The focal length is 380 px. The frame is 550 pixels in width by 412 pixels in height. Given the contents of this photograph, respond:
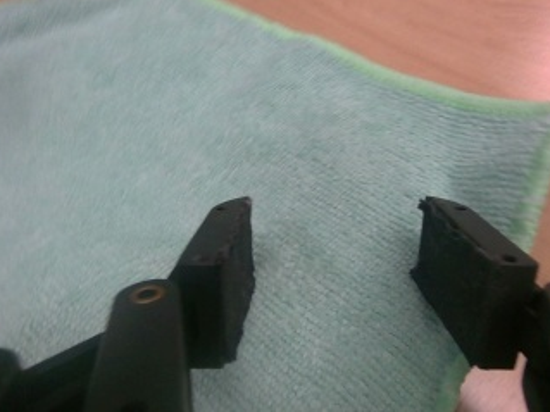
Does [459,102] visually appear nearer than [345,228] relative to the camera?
No

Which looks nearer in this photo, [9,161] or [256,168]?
[256,168]

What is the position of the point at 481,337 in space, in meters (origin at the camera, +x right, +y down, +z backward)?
(0.038, 0.024, -0.066)

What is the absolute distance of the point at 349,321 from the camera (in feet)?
0.288

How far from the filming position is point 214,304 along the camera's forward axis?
70 mm

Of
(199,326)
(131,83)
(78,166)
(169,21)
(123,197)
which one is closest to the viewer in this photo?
(199,326)

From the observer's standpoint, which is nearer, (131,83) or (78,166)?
(78,166)

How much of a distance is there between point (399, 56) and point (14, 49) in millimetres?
172

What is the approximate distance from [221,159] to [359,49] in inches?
3.31

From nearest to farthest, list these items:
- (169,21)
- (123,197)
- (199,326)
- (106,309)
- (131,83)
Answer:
1. (199,326)
2. (106,309)
3. (123,197)
4. (131,83)
5. (169,21)

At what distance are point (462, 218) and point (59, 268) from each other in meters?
0.101

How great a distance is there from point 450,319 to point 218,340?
48 millimetres

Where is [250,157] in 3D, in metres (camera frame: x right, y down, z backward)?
(-0.008, -0.016, -0.125)

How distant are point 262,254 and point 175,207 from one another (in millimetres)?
31

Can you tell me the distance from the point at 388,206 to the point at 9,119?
0.495 feet

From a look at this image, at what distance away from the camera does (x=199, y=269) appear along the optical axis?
0.226 ft

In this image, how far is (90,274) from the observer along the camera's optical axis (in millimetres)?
101

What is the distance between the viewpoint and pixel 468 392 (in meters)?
0.081

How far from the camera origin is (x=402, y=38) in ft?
0.529

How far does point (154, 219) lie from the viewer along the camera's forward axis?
10.9 centimetres

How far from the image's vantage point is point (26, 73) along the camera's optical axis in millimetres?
170

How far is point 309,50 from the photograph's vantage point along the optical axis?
6.38 inches

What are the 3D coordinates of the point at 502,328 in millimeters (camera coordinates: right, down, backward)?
(42, 22, -65)
